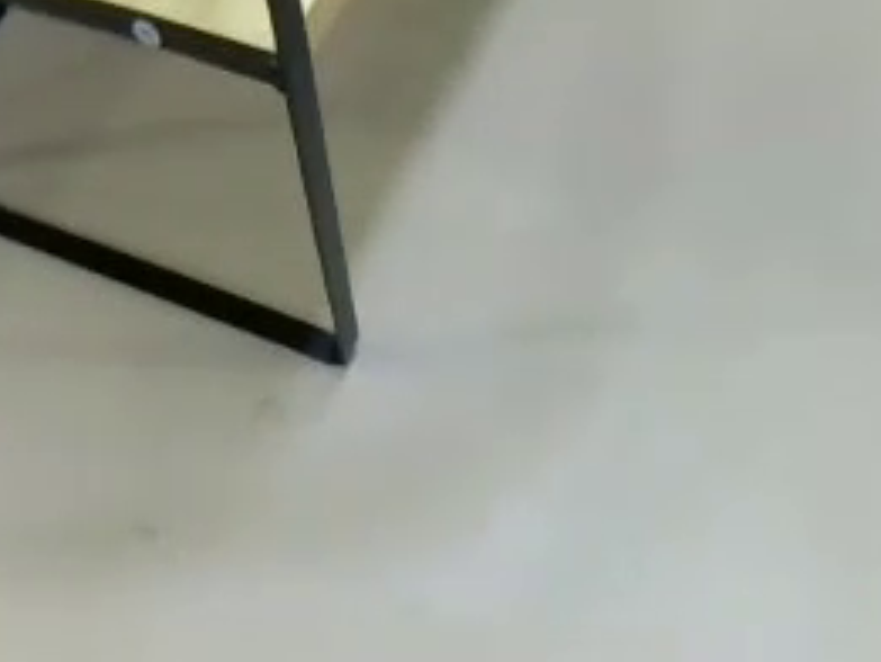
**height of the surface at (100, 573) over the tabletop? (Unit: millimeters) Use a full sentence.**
Measured up from the tabletop, the surface at (100, 573) is at 0 mm.

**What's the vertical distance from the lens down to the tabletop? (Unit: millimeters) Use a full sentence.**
The lens's height over the tabletop is 371 mm.

